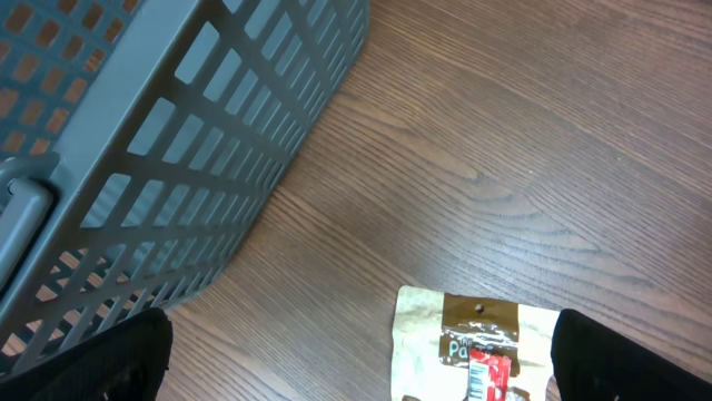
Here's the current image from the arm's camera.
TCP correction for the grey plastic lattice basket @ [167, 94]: 3.0 inches to the left / 1.9 inches up.
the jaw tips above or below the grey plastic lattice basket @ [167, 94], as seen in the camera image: Below.
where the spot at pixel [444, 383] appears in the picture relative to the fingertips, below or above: Below.
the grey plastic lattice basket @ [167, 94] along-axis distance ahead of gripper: 3.0 inches.
